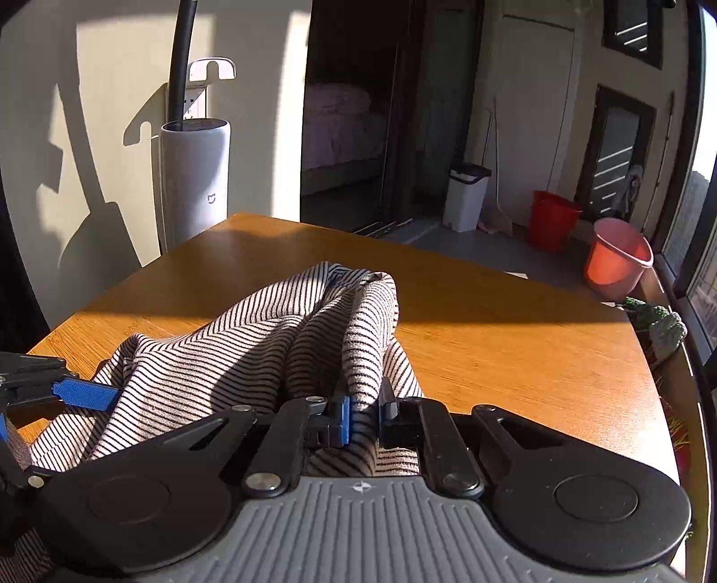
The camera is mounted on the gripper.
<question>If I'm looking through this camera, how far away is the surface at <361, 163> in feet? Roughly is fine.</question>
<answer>Its depth is about 7ft.</answer>
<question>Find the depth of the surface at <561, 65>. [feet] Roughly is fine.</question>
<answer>5ft.</answer>
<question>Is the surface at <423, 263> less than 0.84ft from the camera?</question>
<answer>no</answer>
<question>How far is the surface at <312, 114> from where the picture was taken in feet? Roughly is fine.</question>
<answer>Its depth is about 5ft.</answer>
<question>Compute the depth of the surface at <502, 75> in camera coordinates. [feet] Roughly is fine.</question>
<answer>That's 5ft.</answer>
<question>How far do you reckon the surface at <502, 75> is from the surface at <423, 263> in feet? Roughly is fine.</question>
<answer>7ft</answer>
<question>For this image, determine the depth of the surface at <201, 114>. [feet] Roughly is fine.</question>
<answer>The camera is 2ft from the surface at <201, 114>.</answer>
